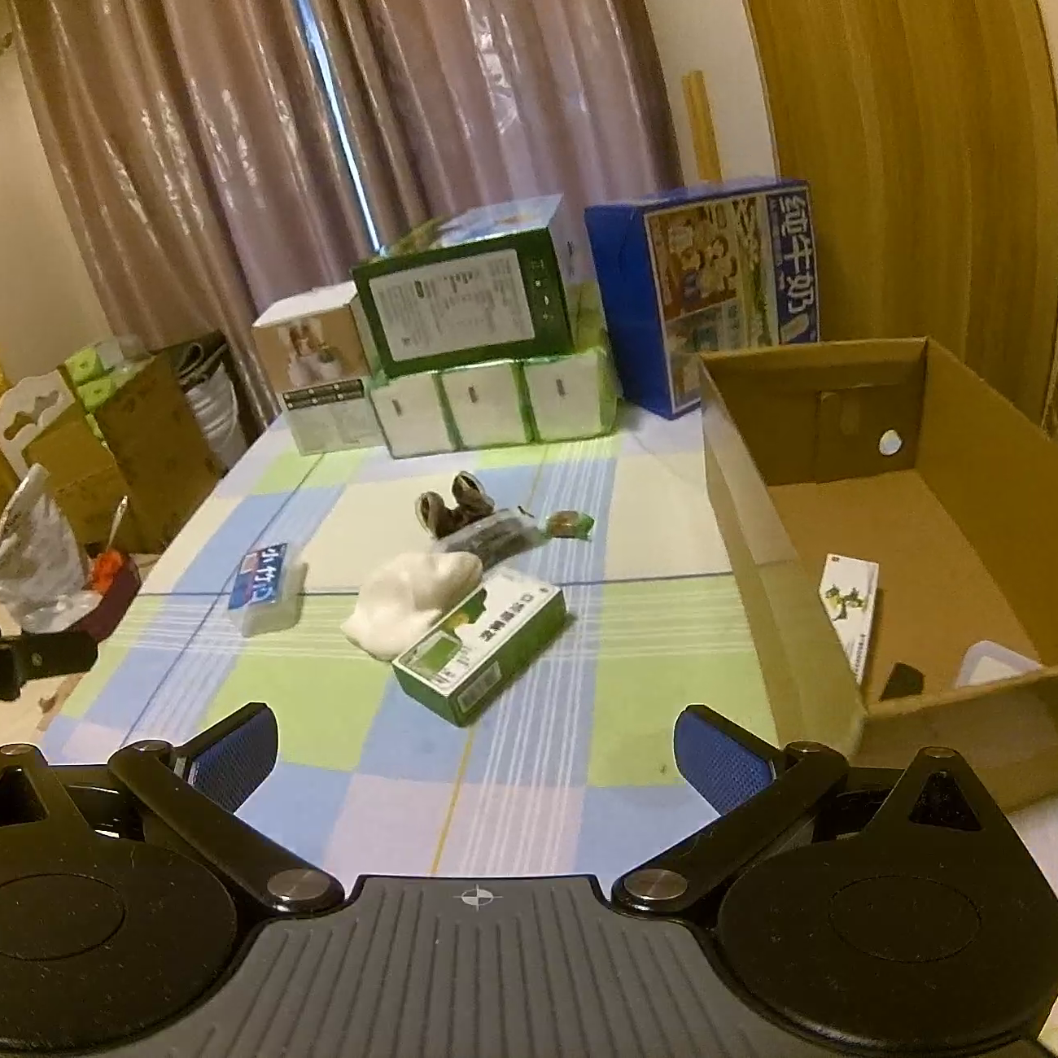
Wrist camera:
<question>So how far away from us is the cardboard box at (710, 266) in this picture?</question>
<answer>21.1 inches</answer>
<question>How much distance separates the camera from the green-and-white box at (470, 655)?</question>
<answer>15.2 inches</answer>
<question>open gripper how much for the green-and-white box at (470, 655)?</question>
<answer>2.5 inches</answer>
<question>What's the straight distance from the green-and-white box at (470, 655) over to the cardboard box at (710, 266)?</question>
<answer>18.1 inches</answer>
